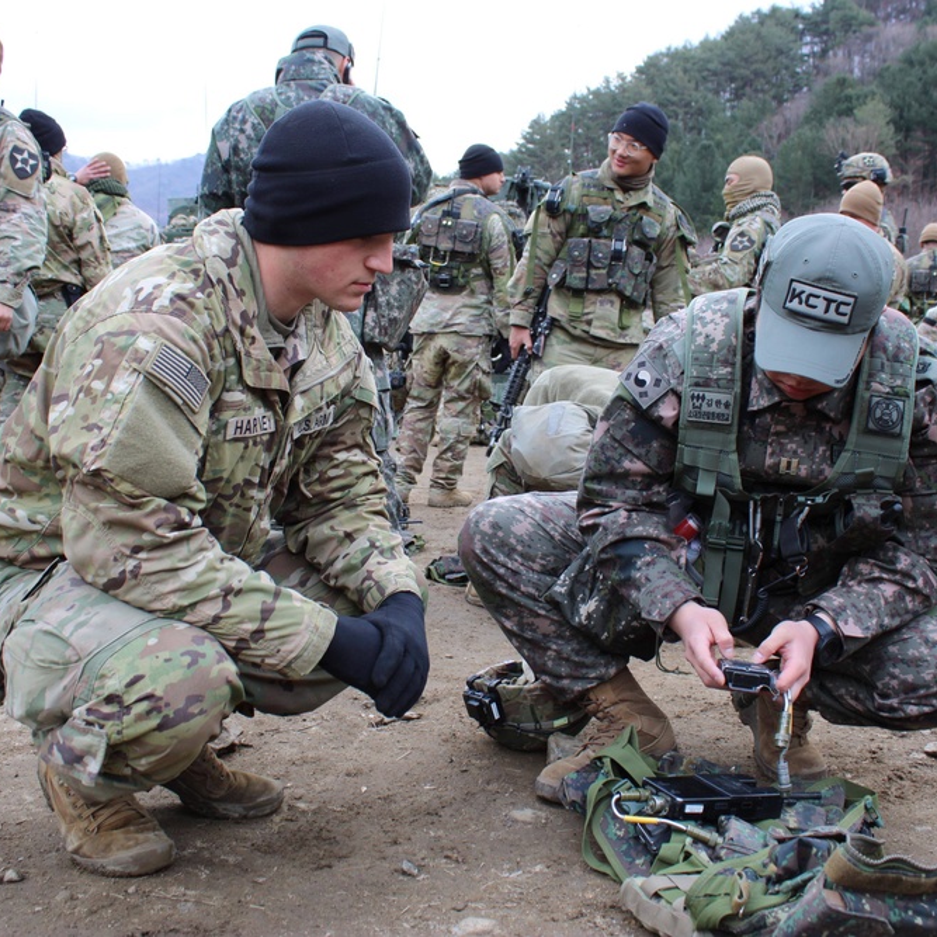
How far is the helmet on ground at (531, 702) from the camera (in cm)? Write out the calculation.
Opposite edges: (488, 667), (573, 734)
Actual size ≈ 28.0 cm
Apparent size = √((573 − 488)² + (734 − 667)²) = 108 px
Focal length ≈ 1160 px
Distance = focal length × actual size / apparent size = 1160 × 28.0 / 108 = 300.7 cm
